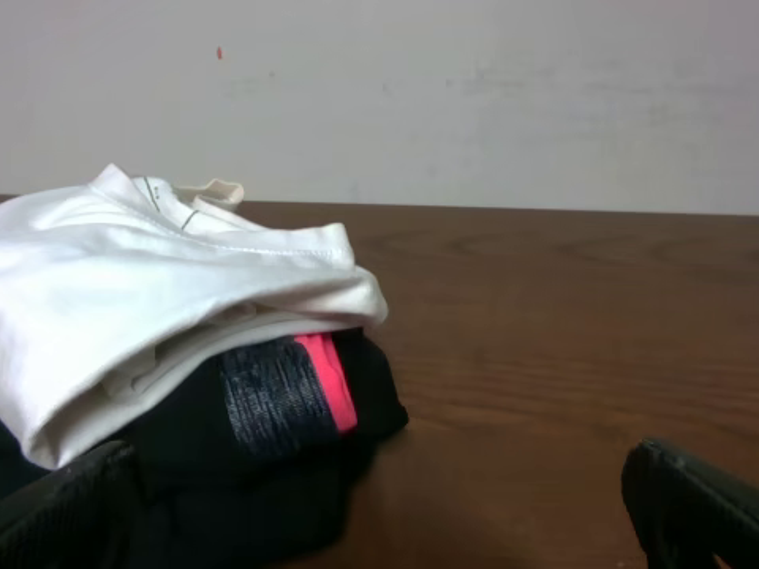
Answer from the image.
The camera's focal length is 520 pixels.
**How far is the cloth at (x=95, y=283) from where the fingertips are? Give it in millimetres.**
147

